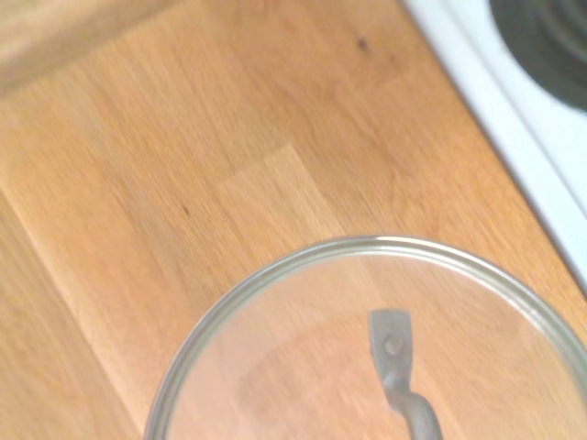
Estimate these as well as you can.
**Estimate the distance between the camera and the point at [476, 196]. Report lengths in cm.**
32.0 centimeters from the camera.

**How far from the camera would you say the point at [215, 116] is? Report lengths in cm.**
Close to 31.2 centimeters.

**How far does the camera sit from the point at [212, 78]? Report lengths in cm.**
That's 31.5 centimeters.

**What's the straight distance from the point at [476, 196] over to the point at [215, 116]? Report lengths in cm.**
Looks like 15.7 centimeters.

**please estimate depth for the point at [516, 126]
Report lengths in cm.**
I'd estimate 33.1 centimeters.

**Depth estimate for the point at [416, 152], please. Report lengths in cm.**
31.8 centimeters or so.

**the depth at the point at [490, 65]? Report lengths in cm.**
About 33.3 centimeters from the camera.

